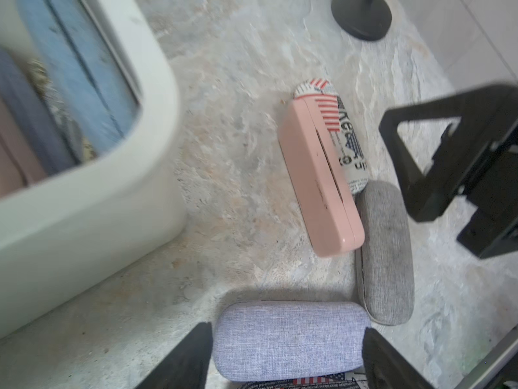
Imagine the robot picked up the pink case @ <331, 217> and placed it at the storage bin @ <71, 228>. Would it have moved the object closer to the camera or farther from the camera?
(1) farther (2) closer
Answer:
2
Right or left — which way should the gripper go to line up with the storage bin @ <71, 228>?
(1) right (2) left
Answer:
2
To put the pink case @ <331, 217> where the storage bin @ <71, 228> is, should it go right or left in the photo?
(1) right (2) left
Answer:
2
